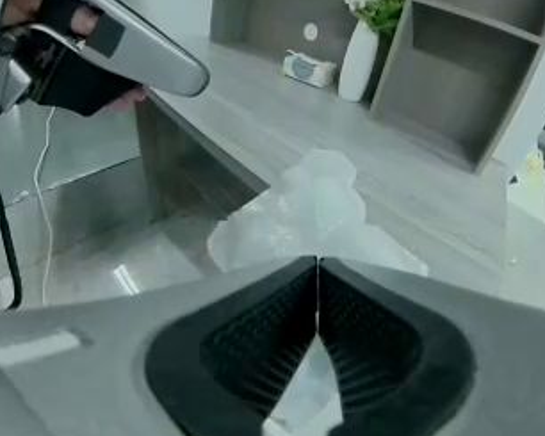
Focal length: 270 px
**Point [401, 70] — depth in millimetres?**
479

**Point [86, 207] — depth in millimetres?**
945

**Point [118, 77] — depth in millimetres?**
148

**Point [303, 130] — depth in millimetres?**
454

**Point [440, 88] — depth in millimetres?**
469

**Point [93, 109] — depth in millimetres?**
169

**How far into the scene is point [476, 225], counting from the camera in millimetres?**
331

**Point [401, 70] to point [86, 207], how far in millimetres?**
1114

